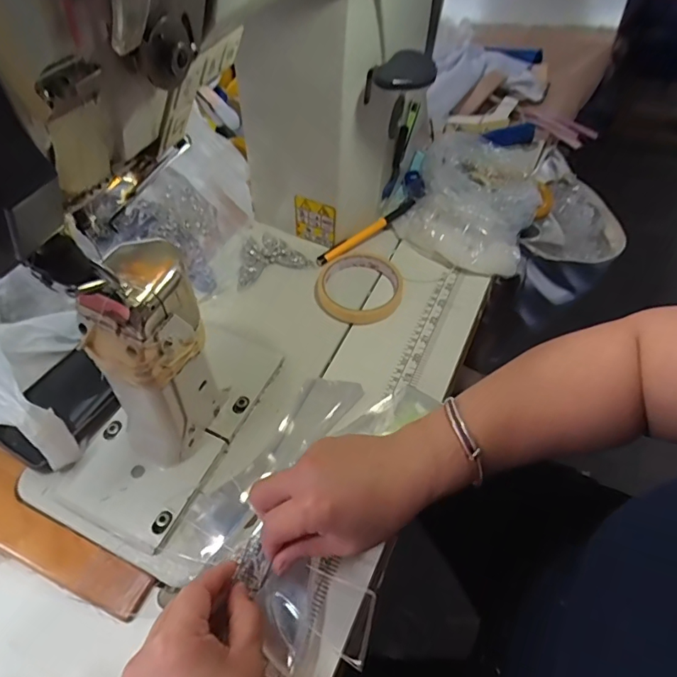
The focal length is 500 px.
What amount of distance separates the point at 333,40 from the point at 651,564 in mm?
410

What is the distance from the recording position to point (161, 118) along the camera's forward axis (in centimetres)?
24.9

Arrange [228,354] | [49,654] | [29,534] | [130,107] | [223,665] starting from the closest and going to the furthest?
[130,107], [223,665], [49,654], [29,534], [228,354]

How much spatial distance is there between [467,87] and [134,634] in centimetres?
80.6

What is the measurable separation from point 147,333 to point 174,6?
0.175 meters

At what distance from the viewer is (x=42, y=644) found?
35.1 centimetres

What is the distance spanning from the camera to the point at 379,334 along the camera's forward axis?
19.57 inches

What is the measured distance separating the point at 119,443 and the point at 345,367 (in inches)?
8.15

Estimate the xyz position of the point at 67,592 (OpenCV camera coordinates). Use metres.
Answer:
(-0.199, 0.186, 0.367)

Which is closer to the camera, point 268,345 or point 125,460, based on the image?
point 125,460

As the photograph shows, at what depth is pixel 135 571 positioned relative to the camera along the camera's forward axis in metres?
0.374

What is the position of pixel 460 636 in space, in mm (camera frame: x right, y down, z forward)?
(234, 568, 952)

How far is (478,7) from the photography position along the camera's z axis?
1.264 meters

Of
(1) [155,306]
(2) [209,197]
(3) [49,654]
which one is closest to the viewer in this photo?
(1) [155,306]

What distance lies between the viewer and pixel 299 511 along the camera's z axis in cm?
29.7

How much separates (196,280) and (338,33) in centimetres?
27.1

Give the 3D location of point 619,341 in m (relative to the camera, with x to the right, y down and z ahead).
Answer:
(0.194, 0.002, 0.345)

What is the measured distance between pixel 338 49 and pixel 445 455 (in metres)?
0.324

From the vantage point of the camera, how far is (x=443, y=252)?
21.43 inches

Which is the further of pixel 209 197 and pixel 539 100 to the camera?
pixel 539 100

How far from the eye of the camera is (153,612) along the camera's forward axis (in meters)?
0.358

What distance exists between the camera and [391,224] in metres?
0.591
